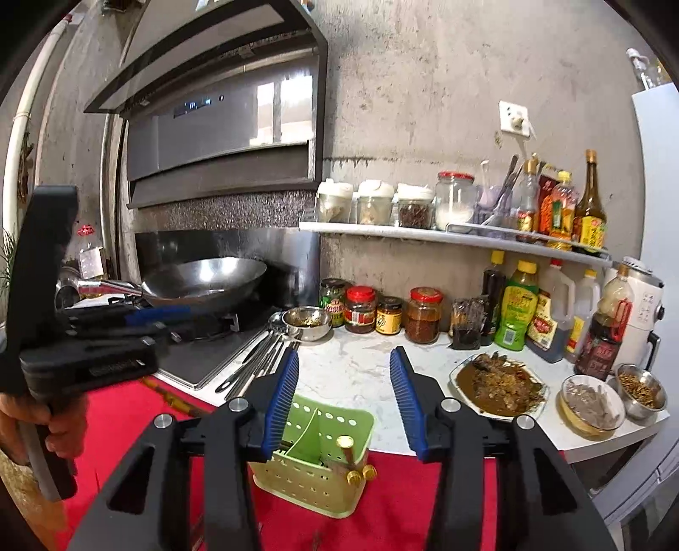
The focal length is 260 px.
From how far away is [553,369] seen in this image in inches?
19.16

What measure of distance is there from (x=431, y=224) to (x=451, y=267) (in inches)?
6.29

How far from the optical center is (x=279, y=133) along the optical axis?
1.934ft

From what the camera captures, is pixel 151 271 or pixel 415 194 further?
pixel 151 271

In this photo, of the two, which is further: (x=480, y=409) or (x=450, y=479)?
(x=480, y=409)

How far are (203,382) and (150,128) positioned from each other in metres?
0.955

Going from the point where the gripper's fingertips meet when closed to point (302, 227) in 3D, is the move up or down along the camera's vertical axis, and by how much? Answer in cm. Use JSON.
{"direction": "up", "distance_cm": 17.6}

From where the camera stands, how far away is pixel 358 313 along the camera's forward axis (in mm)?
673

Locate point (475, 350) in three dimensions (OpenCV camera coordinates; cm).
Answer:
(34.3, 15.6, 60.0)

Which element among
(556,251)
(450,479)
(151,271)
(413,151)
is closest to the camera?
(450,479)

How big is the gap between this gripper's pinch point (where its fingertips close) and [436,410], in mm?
62

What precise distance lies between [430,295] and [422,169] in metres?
0.318

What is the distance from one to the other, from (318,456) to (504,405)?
334 mm

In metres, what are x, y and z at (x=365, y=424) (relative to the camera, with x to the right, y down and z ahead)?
(0.024, 0.144, 0.253)

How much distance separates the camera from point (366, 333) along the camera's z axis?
0.694 m

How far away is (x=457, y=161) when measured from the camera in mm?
555

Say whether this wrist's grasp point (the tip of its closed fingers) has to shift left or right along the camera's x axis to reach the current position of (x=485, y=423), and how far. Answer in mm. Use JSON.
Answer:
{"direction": "right", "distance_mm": 46}

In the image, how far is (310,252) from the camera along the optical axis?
73.0 cm

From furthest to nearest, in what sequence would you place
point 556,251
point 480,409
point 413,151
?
1. point 413,151
2. point 556,251
3. point 480,409

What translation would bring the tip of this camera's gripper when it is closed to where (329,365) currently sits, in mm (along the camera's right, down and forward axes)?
(-30, 129, 427)

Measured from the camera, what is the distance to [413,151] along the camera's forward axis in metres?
0.577

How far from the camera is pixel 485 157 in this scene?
0.530 metres

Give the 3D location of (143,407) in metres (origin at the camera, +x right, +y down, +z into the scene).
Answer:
(-0.376, 0.224, 0.349)

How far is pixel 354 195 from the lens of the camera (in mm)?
590

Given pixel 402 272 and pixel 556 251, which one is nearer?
pixel 556 251

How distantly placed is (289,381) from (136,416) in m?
0.465

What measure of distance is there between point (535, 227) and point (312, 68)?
682mm
